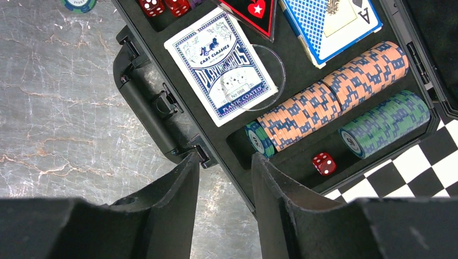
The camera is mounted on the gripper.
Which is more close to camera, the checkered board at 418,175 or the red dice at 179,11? the red dice
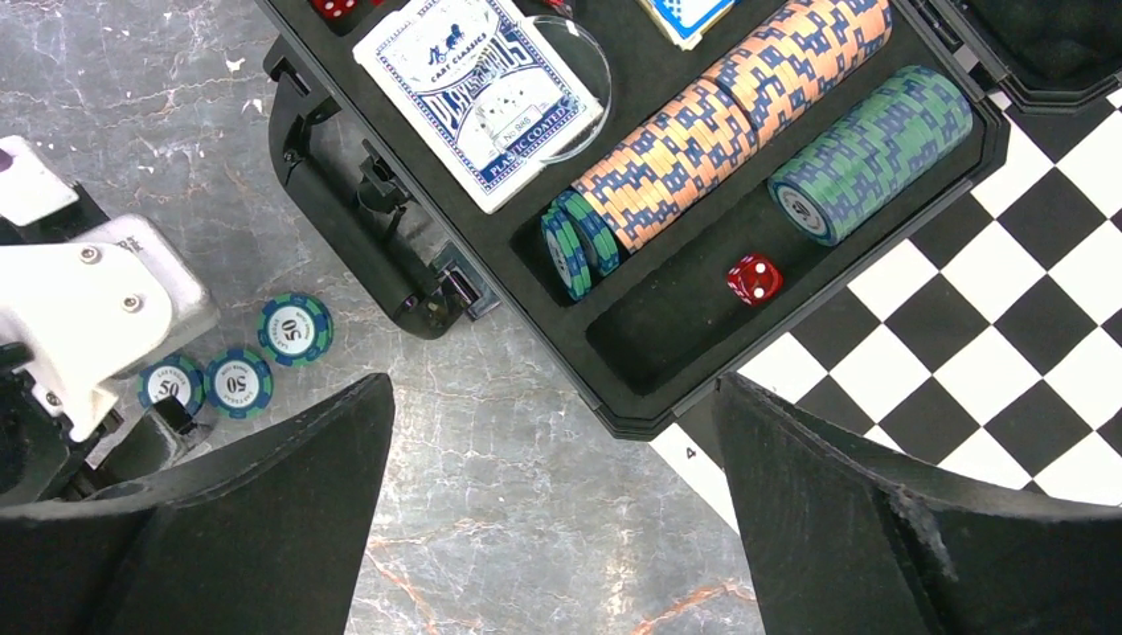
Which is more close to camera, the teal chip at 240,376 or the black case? the black case
